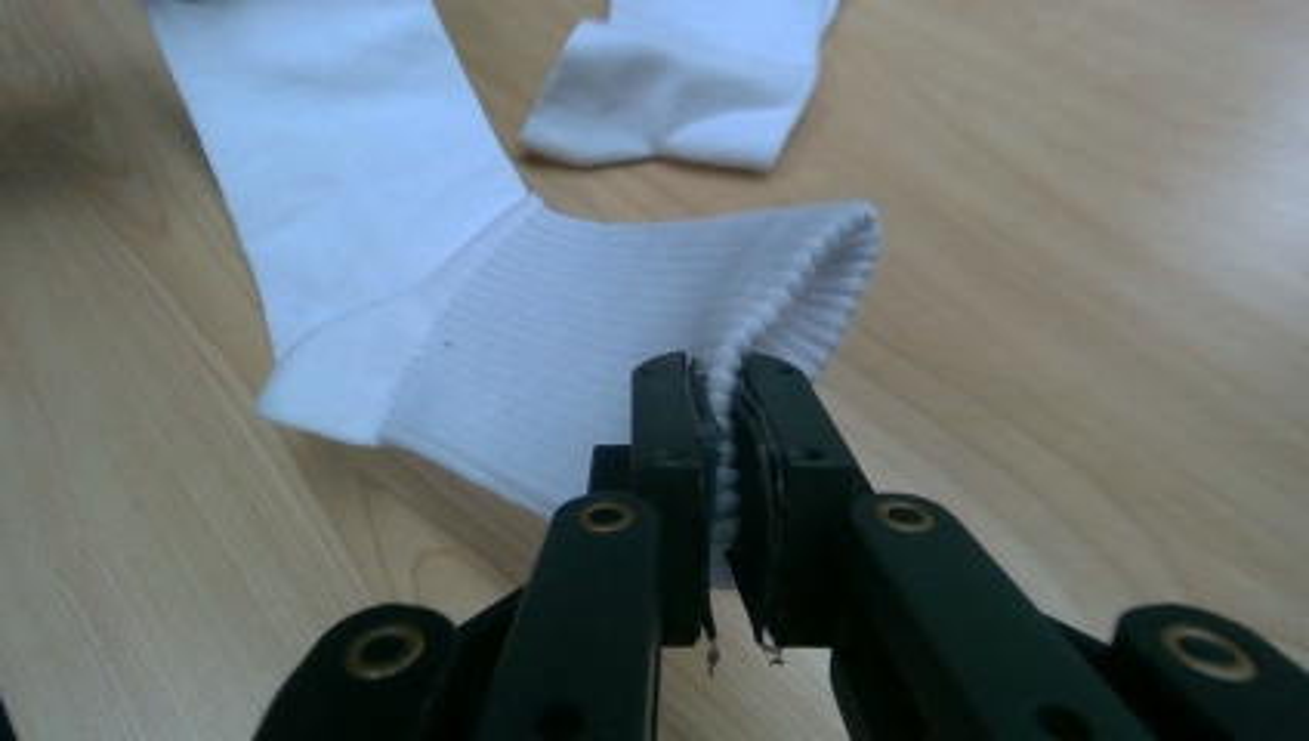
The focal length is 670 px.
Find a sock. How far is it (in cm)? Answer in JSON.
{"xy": [680, 84], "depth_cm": 23.9}
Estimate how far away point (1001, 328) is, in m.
0.196
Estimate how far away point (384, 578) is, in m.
0.179
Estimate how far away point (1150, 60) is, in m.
0.242
